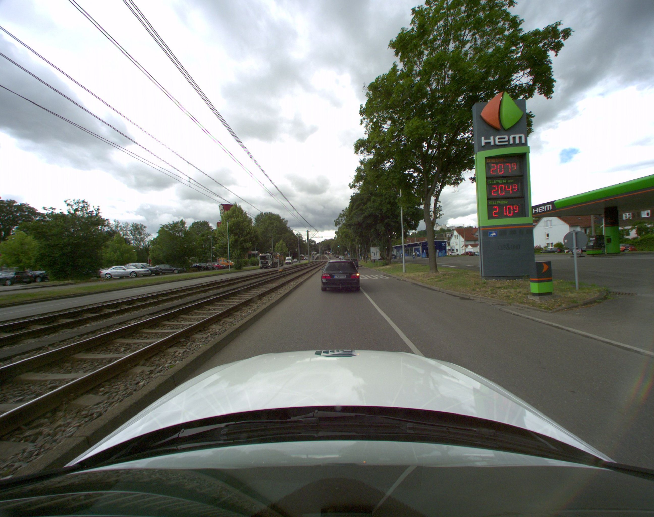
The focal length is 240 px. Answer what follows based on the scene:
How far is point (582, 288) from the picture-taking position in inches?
305

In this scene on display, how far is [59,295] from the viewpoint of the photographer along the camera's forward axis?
1416 cm

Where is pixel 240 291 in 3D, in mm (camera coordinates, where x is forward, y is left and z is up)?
(11304, 4225, -1555)

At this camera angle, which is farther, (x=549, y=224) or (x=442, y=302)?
(x=549, y=224)

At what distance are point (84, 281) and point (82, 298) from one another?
1147 centimetres

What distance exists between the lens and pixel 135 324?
546 centimetres

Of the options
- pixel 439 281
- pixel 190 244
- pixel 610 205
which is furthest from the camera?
pixel 190 244

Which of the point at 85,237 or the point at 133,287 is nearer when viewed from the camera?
the point at 133,287

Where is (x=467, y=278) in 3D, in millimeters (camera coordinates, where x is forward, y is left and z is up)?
(11225, -6234, -952)

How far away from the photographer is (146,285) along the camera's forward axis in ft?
66.4

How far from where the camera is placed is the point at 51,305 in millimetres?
11059

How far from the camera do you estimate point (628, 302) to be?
6.25 metres

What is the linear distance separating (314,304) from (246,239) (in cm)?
3821

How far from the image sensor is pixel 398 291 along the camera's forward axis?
10968mm

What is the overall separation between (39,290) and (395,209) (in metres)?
31.3

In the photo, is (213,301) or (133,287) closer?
(213,301)

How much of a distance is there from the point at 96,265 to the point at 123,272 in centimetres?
510

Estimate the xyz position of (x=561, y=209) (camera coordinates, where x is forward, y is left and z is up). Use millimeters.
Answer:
(22969, -21547, 4386)

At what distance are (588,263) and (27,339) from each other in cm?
2385

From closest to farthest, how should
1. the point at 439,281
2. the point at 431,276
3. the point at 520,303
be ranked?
the point at 520,303 < the point at 439,281 < the point at 431,276

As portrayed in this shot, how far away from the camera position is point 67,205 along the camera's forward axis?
22331mm

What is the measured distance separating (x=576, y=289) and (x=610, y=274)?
504 cm

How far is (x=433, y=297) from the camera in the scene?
8.99m
